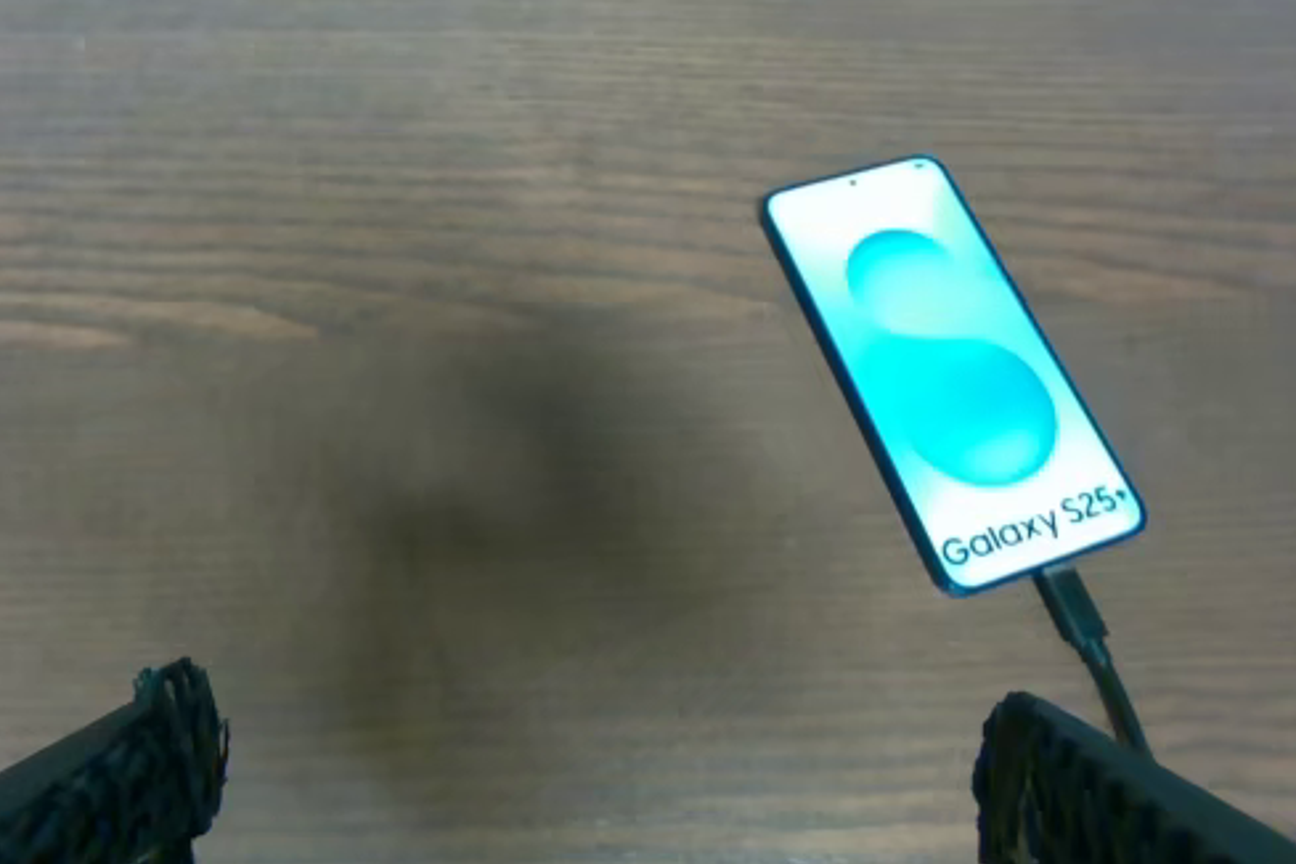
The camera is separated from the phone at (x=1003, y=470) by 0.282 m.
